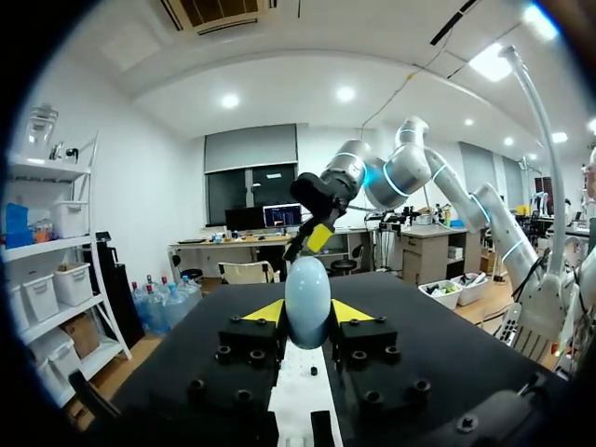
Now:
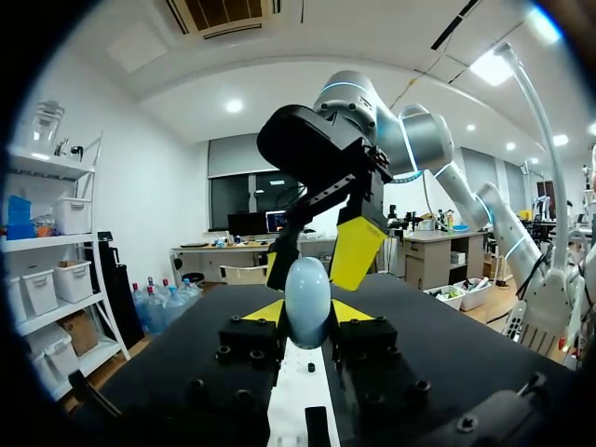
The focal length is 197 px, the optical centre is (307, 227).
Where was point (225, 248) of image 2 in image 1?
[223, 243]
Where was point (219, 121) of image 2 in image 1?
[214, 116]
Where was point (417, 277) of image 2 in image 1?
[415, 272]
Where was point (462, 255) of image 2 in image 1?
[459, 250]
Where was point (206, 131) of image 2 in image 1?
[201, 127]
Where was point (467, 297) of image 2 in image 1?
[464, 292]
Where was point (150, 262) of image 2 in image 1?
[148, 259]
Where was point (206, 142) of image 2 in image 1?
[202, 138]
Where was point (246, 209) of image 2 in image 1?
[243, 204]
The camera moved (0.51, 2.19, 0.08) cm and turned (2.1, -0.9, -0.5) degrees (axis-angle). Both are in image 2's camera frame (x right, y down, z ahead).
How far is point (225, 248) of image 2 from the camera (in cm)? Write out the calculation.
Same point in image 1: (223, 243)
Lens distortion: small
Without the rotation = (223, 243) rotated by (-2.1, 0.9, 0.5) degrees = (226, 249)
Disparity in x = 226 - 225 = 1 px, too small to triangulate
Estimated depth ≈ 215.1 cm
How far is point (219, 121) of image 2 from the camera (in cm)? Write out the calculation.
Same point in image 1: (214, 116)
Lens distortion: too large to triangulate
Estimated depth ≈ 227.7 cm
